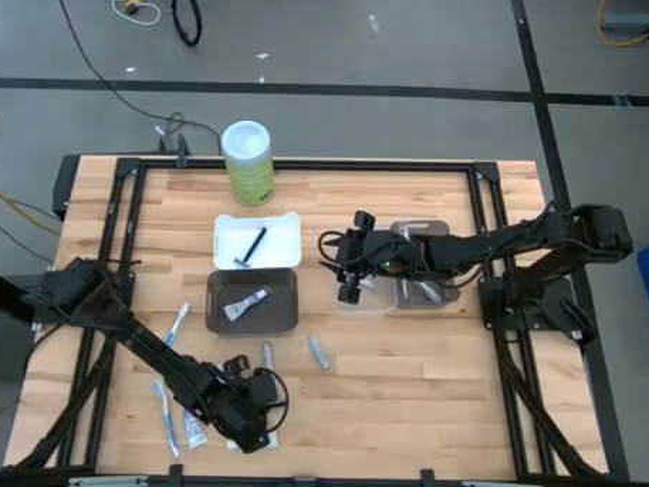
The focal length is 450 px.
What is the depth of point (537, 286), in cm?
86.3
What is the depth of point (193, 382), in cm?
72.8
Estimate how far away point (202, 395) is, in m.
0.735
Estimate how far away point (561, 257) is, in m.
0.774
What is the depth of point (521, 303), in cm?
90.5
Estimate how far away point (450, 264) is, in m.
0.764
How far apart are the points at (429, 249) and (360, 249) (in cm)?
12.4
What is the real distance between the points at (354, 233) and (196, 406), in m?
0.426
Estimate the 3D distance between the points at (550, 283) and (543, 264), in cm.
4.7
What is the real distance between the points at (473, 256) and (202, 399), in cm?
50.4
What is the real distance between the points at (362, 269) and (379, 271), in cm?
3.2
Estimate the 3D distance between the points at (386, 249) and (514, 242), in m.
0.198
